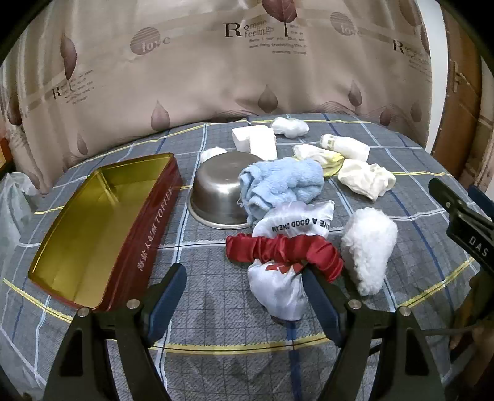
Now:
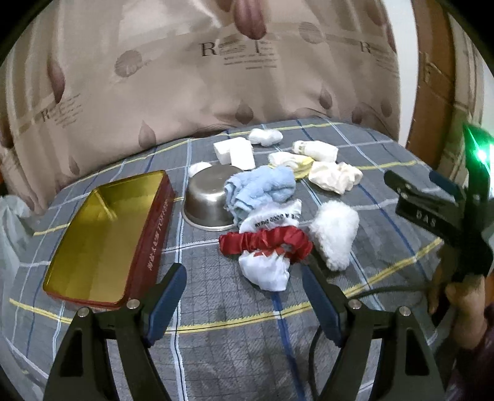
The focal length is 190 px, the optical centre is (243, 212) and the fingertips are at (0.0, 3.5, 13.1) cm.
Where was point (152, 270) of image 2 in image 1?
[142, 270]
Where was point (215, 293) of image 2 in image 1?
[216, 308]
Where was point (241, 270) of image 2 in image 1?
[250, 284]
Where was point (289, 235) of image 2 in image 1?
[315, 248]
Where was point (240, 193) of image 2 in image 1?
[259, 186]
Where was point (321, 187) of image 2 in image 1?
[352, 189]
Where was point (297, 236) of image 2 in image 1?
[325, 252]
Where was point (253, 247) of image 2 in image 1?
[267, 257]
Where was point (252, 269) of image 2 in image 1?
[262, 286]
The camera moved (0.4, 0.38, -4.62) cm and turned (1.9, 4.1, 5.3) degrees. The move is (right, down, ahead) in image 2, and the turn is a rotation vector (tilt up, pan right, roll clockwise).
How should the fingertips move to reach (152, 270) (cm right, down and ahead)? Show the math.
In image 1: (142, 270)
Lens distortion: significant, but it mostly cancels in the depth
Corrected for the turn = (142, 270) rotated by (-1.9, -4.1, -5.3) degrees = (129, 290)
Parallax in x = 129 − 152 = -23 px
Pixels from centre = 129 − 243 = -114 px
Depth = (focal length × move right − pixels from centre × move ahead) ÷ parallax = (190 × 0.4 − (-114) × (-4.62)) ÷ (-23) = (76 − 526.68) ÷ (-23) = -450.68 ÷ (-23) = 19.6 cm
Right of the camera ≈ -10.7 cm
Down from the camera ≈ 6.7 cm
From the fingertips = (right, down, depth) − fingertips = (-10.7, 6.7, 19.6) − (0.0, 3.5, 13.1) = (-10.7, 3.2, 6.5) cm
Would the fingertips close on that exact spot? no
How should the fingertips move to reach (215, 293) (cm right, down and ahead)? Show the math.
In image 1: (216, 308)
Lens distortion: too large to triangulate
Depth by eye ≈ 18.6 cm
Right of the camera ≈ -3.0 cm
Down from the camera ≈ 8.5 cm
From the fingertips = (right, down, depth) − fingertips = (-3.0, 8.5, 18.6) − (0.0, 3.5, 13.1) = (-3.0, 5.0, 5.5) cm
Would the fingertips close on that exact spot? no
